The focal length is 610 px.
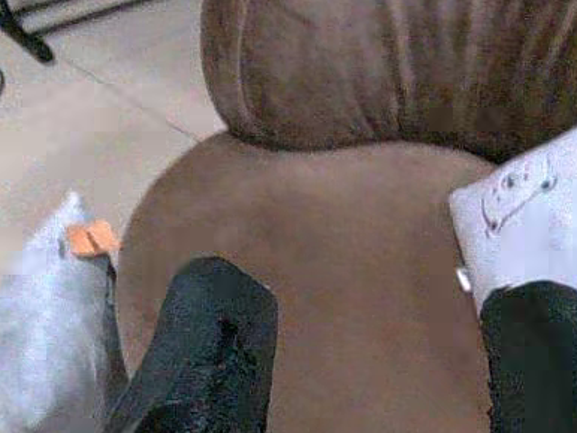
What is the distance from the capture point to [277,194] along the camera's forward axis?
0.646 metres

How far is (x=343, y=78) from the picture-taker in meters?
0.686

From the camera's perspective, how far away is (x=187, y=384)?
0.068 m

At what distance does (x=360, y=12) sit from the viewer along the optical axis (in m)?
0.653

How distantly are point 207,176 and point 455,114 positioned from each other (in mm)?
300

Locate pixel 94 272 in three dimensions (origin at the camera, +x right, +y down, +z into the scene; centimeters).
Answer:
(-19.4, 5.8, 62.8)

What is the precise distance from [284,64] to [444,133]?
0.713ft

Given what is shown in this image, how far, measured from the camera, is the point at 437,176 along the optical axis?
689mm

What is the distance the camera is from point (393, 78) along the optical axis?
0.697m

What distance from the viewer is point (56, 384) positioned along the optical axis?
514 millimetres

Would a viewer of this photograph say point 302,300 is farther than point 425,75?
No

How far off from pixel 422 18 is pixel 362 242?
0.264 meters

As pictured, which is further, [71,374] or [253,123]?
[253,123]

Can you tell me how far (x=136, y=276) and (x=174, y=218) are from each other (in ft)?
0.246

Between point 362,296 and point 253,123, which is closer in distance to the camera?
point 362,296

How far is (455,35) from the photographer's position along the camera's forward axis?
26.23 inches

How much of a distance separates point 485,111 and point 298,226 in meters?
0.270

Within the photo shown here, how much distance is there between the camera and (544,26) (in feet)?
2.048

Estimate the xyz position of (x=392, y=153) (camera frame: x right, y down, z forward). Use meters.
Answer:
(0.126, -0.076, 0.730)

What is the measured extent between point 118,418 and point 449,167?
677mm

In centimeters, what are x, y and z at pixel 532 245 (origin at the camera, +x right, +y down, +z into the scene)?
(18.7, 2.3, 45.2)
